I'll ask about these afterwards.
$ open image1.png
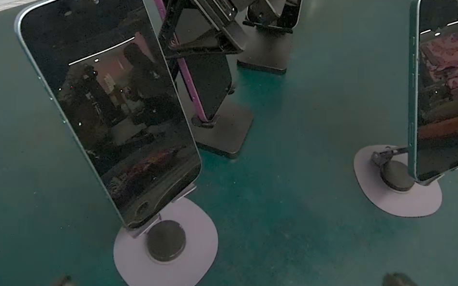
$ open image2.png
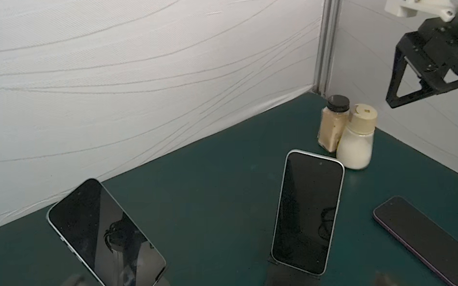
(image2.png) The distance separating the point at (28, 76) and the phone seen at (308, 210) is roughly 440 millimetres.
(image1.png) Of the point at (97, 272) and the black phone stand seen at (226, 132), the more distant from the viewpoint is the black phone stand seen at (226, 132).
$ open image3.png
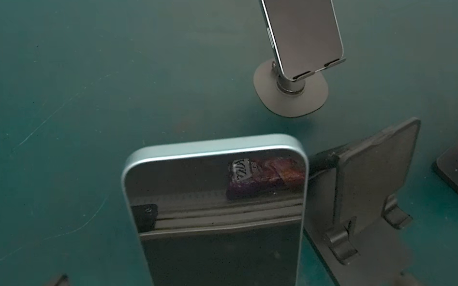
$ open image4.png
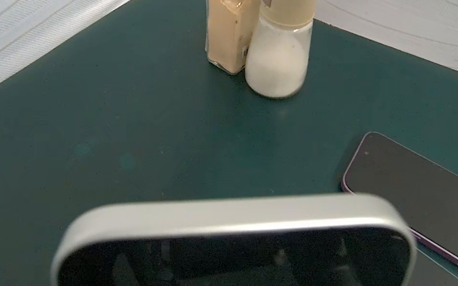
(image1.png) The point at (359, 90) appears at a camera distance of 428 millimetres.
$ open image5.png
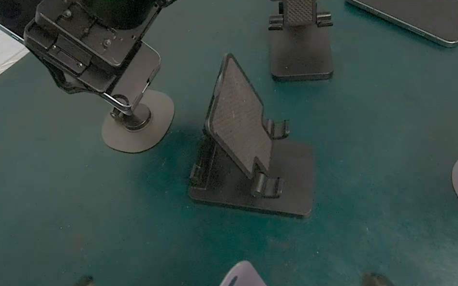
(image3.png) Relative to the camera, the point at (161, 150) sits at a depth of 119 millimetres.
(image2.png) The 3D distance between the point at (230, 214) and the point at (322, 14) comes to 525 millimetres.
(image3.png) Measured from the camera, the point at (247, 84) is 377 millimetres away.
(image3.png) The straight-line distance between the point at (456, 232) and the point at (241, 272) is 245 millimetres.
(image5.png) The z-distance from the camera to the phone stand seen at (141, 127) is 368 millimetres.
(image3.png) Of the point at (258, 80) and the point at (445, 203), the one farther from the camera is the point at (258, 80).
